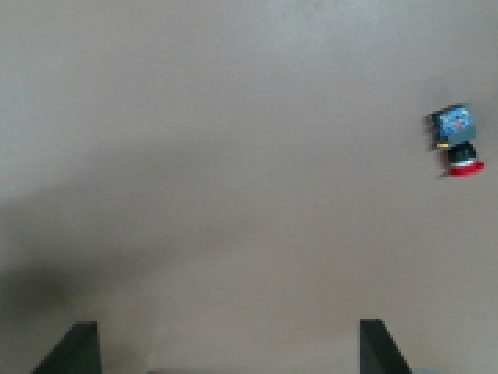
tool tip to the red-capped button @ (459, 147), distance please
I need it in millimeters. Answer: 412 mm
